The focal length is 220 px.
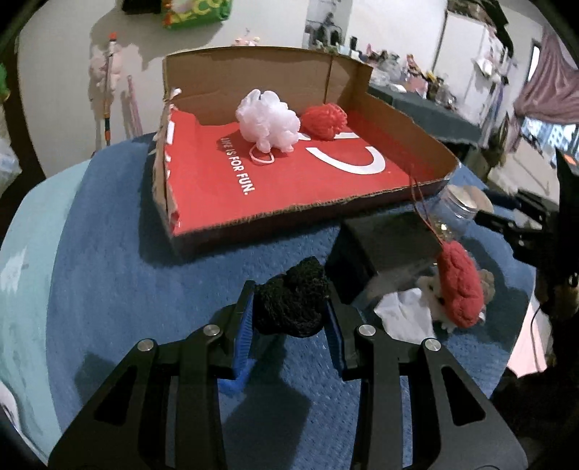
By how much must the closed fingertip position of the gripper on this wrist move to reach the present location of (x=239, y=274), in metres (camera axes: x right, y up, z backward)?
(-0.037, 0.001, -0.036)

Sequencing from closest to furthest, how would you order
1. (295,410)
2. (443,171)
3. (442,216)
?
1. (295,410)
2. (442,216)
3. (443,171)

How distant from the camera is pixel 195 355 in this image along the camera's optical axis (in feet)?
0.197

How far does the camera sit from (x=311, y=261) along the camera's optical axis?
0.111 meters

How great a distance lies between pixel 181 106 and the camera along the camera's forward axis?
28.0 centimetres

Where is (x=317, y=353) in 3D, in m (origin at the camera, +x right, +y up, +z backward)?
(0.020, -0.083, -0.134)

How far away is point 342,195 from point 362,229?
12.1 cm

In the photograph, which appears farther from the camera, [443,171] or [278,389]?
[443,171]

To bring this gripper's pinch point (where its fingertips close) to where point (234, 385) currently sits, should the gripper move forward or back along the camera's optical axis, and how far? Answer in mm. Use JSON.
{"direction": "back", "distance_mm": 26}

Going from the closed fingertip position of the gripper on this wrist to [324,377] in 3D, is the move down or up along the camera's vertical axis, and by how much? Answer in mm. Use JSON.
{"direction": "down", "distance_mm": 62}

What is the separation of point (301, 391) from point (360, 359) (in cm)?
7.9

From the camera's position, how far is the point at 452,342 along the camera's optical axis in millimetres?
139

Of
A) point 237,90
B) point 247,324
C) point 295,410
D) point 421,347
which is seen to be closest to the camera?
point 421,347

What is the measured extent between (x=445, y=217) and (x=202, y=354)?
0.686 ft

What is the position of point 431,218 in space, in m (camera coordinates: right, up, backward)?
(0.140, 0.012, -0.184)

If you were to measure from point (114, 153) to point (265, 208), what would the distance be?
0.934 ft

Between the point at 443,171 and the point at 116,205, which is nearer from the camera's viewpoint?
the point at 116,205

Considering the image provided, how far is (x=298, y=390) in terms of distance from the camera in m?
0.115

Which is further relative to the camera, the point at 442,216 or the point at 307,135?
the point at 307,135

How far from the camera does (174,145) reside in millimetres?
225

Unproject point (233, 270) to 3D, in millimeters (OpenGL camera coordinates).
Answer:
(-42, -31, -169)

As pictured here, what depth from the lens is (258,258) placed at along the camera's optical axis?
179mm

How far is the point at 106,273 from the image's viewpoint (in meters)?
0.146

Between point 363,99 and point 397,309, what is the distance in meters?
0.387

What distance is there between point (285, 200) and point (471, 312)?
0.656 feet

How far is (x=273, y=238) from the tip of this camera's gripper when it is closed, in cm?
7.0

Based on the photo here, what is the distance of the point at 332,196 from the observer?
0.237 metres
